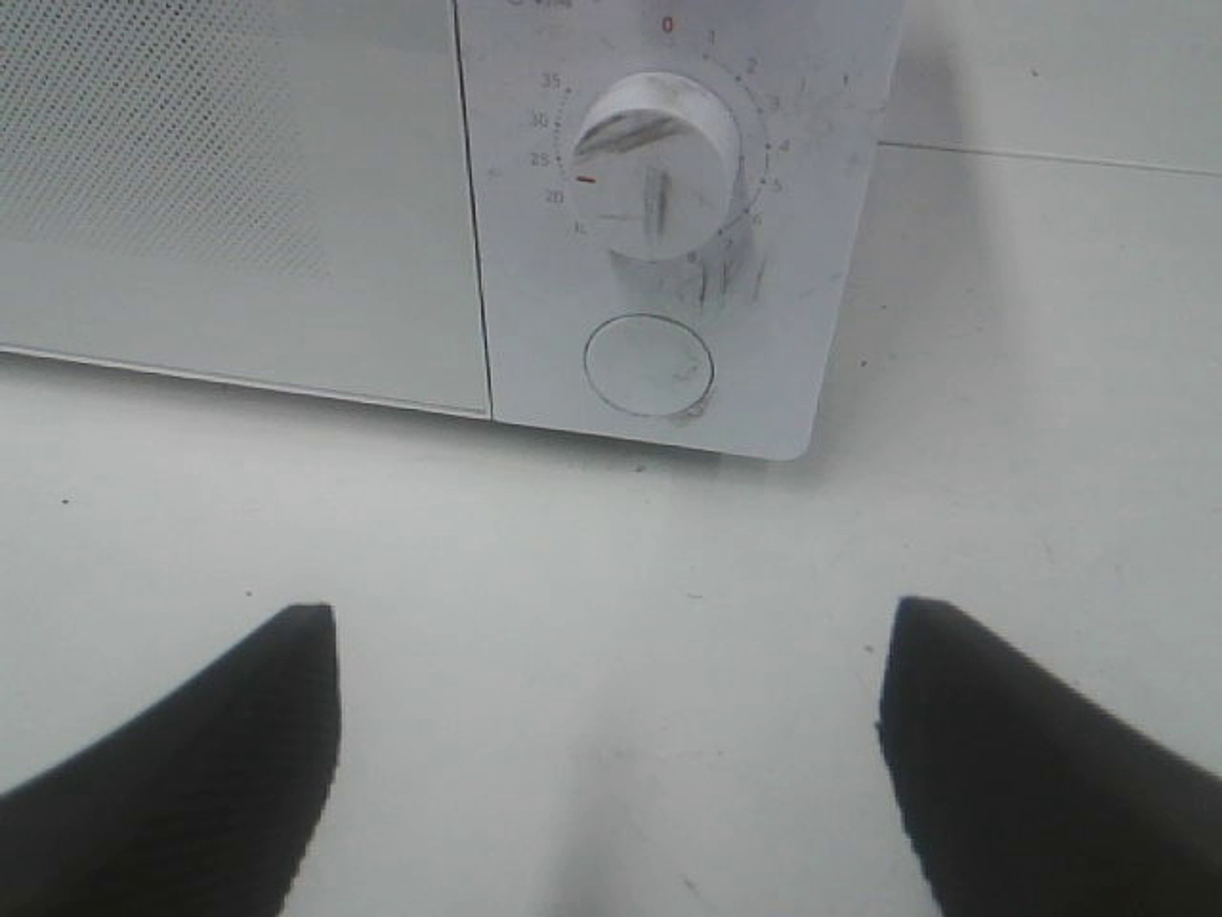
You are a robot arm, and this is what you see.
the round button est. width = 3.5 cm
dist the timer knob at (659,163) to the round button at (652,363) = 6.9 cm
the timer knob camera depth = 20.1 cm
the round button distance to camera = 25.8 cm
